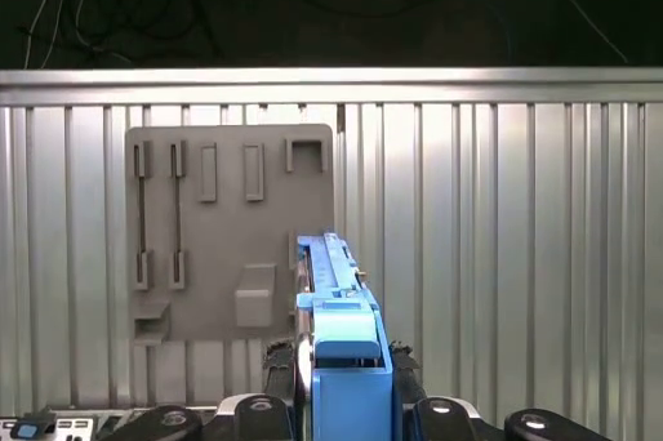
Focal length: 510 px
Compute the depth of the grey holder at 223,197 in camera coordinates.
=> 51.4 centimeters
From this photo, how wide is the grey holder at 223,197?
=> 19.1 centimeters
